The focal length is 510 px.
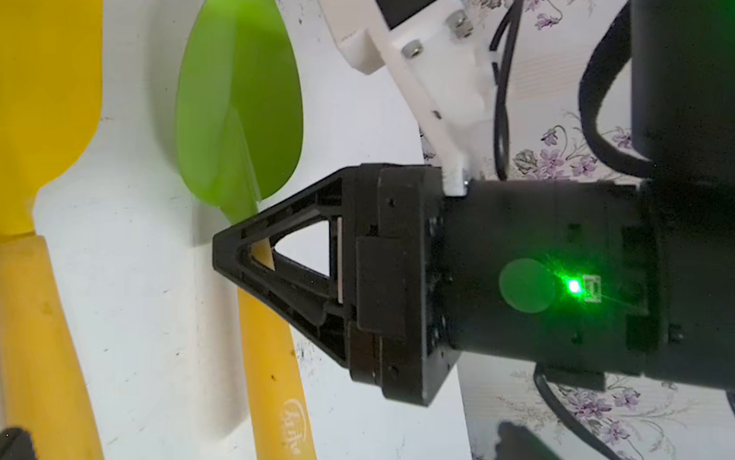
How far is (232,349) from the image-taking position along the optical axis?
250 mm

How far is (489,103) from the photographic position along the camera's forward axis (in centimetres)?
18.4

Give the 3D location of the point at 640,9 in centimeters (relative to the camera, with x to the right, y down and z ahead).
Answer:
(6.4, -5.1, 13.1)

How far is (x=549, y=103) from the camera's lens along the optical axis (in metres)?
0.59

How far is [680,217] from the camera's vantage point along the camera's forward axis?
14.6 centimetres

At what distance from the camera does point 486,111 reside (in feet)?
0.60

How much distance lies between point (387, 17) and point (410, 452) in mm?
355

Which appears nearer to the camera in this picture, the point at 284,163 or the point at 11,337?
the point at 11,337

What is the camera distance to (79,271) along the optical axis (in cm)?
17.4

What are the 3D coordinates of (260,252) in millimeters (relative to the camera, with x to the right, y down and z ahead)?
(-45, 8, 208)

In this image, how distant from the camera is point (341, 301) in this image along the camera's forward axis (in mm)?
183

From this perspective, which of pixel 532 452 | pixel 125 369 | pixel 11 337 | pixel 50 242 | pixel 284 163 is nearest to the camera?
pixel 532 452

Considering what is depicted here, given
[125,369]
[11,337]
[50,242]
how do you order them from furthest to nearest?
[125,369]
[50,242]
[11,337]

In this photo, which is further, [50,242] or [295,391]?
[295,391]

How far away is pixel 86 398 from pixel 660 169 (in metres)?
0.17

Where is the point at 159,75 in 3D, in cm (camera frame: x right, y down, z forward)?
(-9.5, -6.6, 21.4)

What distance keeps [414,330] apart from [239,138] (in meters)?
0.11

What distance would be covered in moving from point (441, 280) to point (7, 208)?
13.8 centimetres

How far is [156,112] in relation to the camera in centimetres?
21.2

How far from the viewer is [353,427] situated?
36.1 cm

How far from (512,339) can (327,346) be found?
6.3cm

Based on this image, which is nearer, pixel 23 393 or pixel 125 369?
pixel 23 393
